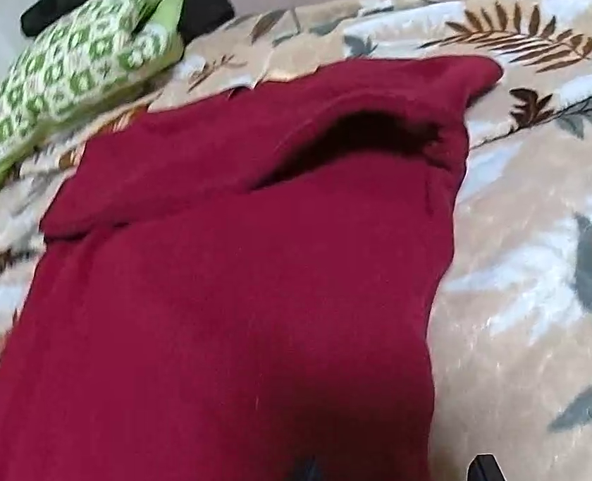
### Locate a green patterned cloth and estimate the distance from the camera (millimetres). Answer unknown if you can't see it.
(68, 76), 569 millimeters

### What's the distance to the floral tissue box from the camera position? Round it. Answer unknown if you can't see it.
unknown

